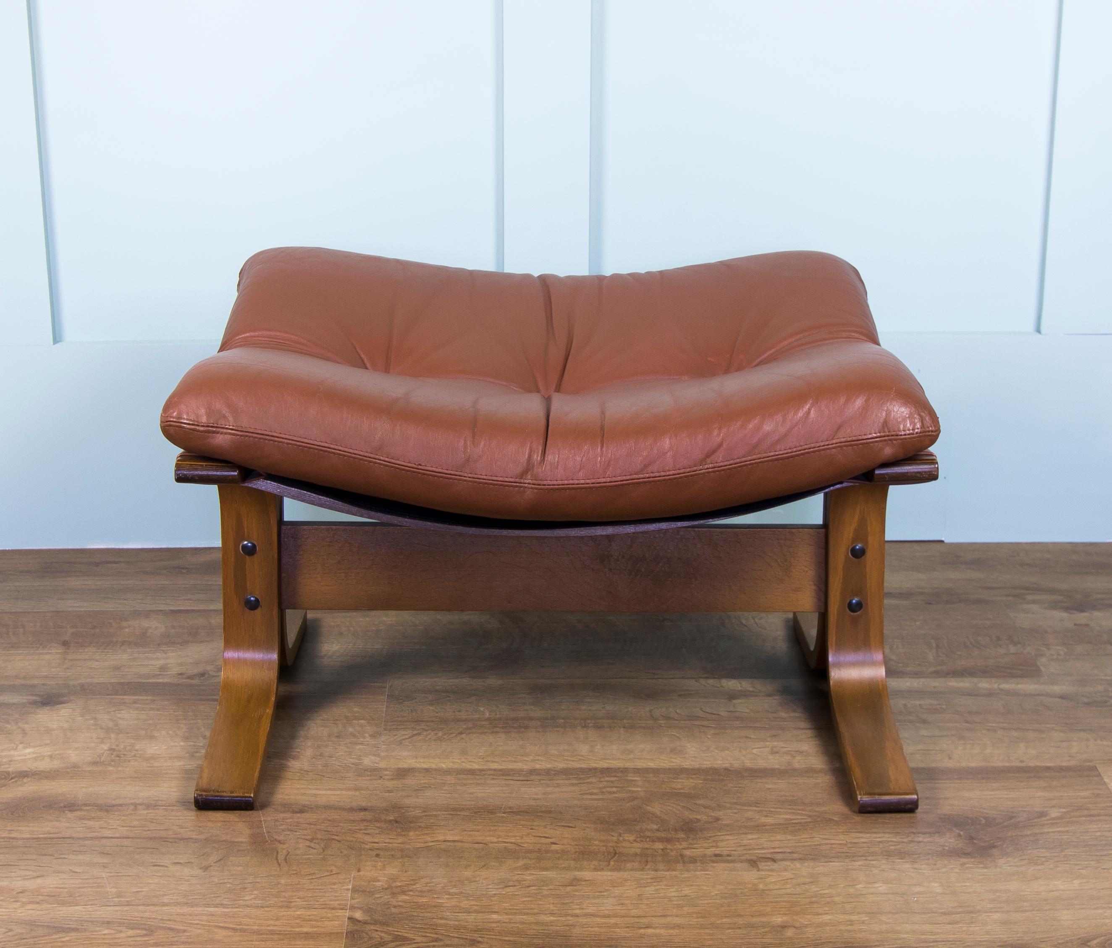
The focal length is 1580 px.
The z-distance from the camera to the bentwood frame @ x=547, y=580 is 1.252 meters.
